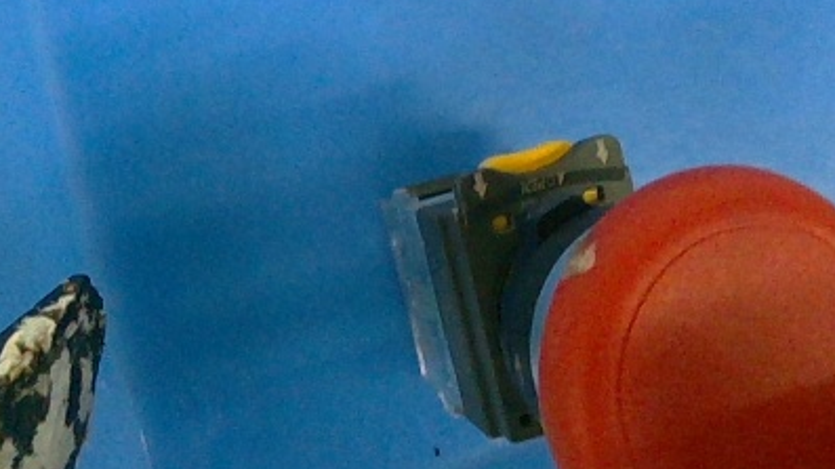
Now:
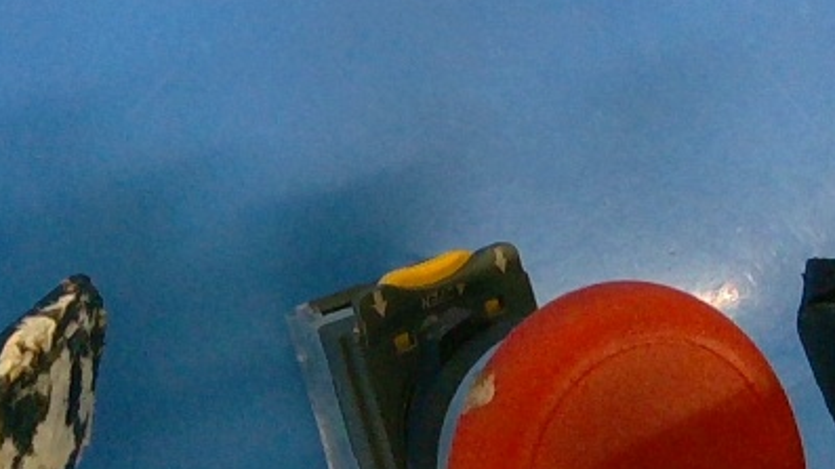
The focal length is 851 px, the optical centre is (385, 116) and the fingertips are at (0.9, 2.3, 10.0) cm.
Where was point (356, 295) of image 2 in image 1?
[456, 178]
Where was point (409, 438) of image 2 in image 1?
[502, 313]
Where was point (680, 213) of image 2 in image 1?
[779, 129]
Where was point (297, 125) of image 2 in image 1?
[403, 19]
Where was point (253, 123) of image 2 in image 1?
[361, 14]
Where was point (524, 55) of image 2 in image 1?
out of view
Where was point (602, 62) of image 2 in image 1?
out of view
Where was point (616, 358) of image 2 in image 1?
[720, 236]
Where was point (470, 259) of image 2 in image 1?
[571, 149]
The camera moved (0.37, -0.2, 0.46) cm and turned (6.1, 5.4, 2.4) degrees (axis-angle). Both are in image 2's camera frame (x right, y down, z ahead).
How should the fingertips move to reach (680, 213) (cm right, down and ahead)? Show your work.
Match in image 1: (779, 129)
Lens distortion: small, but the point shifts too little to triangulate reliably
Estimated depth ≈ 16.8 cm
Right of the camera = (x − centre x) × depth / focal length = (680 − 385) × 16.8 / 851 = 5.8 cm
Down from the camera = (y − centre y) × depth / focal length = (213 − 116) × 16.8 / 851 = 1.9 cm
From the fingertips = (right, down, depth) − fingertips = (5.8, 1.9, 16.8) − (0.9, 2.3, 10.0) = (4.9, -0.4, 6.8) cm
If I closed now, would that point be between the fingertips? no
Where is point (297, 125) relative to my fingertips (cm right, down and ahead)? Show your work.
Match in image 1: (403, 19)
Lens distortion: small
Without the rotation = (403, 19) rotated by (-6.1, -5.4, -2.4) degrees = (321, 111)
Disparity in x = 321 − 297 = 24 px
Pixels from centre = 321 − 385 = -64 px
Depth = (focal length × move right − pixels from centre × move ahead) / disparity = (851 × 0.37 − (-64) × 0.46) / 24 = (314.87 − (-29.44)) / 24 = 344.31 / 24 = 14.3 cm
Right of the camera = (x − centre x) × depth / focal length = (297 − 385) × 14.3 / 851 = -1.5 cm
Down from the camera = (y − centre y) × depth / focal length = (125 − 116) × 14.3 / 851 = 0.2 cm
From the fingertips = (right, down, depth) − fingertips = (-1.5, 0.2, 14.3) − (0.9, 2.3, 10.0) = (-2.4, -2.1, 4.3) cm
If I closed now, would that point be between the fingertips? no
